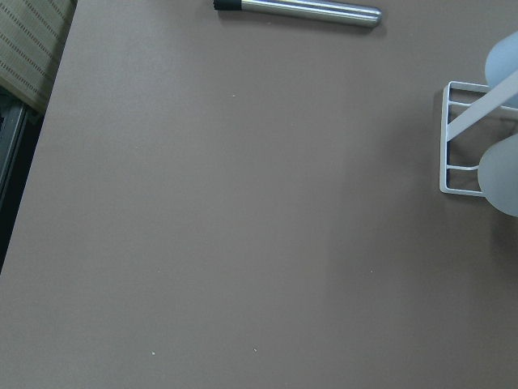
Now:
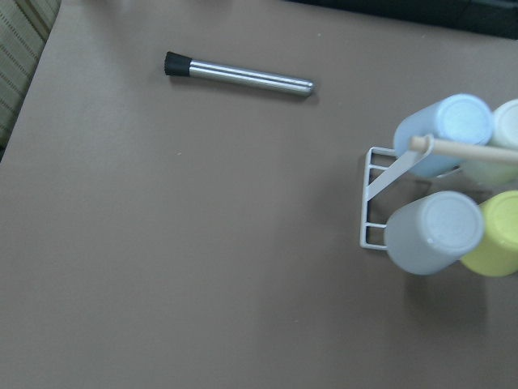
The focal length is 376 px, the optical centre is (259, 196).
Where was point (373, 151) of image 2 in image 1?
[452, 86]
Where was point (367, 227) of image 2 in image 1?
[447, 170]
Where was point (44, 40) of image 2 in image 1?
out of view
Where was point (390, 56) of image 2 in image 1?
out of view
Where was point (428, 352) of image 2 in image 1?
out of view
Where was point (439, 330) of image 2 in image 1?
out of view
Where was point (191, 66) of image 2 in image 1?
out of view
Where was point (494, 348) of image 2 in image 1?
out of view
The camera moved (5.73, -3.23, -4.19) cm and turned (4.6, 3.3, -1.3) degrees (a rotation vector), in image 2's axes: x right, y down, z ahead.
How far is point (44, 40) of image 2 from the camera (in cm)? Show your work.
Same point in image 1: out of view, so can't triangulate
Estimated depth ≈ 61.1 cm
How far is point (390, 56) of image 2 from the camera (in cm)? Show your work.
Same point in image 1: out of view, so can't triangulate
Estimated depth ≈ 62.6 cm
